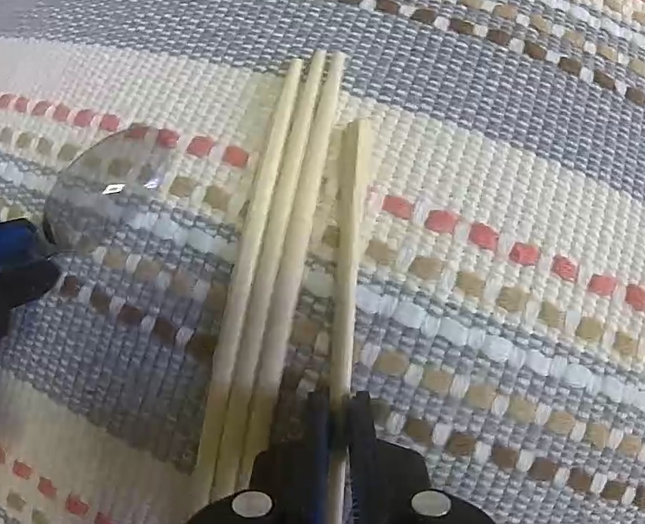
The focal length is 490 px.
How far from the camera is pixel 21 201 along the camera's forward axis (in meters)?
0.172

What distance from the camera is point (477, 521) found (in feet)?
0.228

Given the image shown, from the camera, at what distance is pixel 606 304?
5.30 inches

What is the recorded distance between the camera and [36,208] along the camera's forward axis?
170mm

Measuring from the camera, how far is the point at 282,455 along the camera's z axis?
0.095m

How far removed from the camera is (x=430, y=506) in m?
0.075

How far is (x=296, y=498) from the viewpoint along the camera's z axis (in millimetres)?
81

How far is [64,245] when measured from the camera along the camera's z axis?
0.165 meters

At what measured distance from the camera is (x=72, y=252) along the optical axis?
0.539ft
